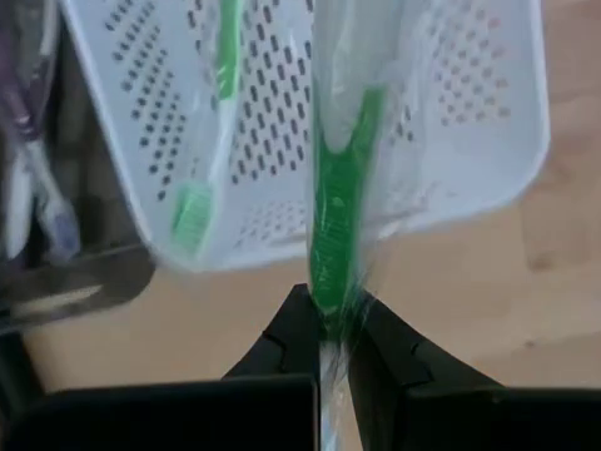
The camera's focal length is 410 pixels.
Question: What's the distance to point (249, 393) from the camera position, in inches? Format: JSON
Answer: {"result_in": 1.4}

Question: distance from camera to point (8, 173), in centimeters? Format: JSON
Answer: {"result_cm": 22.4}

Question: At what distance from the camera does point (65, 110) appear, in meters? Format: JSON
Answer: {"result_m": 0.218}

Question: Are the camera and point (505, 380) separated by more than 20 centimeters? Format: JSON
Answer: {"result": true}

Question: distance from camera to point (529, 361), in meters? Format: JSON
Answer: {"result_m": 0.252}

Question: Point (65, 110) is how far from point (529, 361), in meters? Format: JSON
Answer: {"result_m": 0.310}

